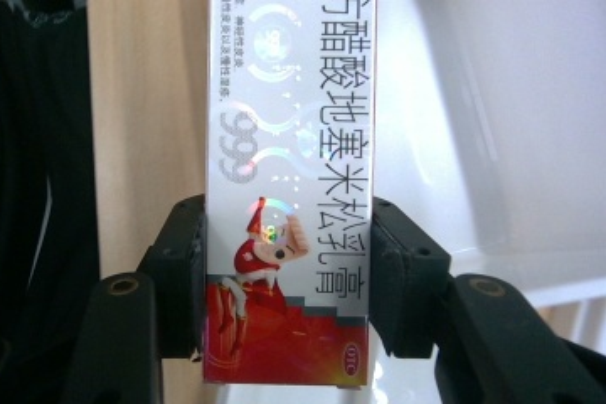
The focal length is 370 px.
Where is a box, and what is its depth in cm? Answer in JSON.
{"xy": [292, 47], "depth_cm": 9.0}
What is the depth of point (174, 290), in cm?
7.3
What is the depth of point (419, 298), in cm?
7.2
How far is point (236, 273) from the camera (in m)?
0.090
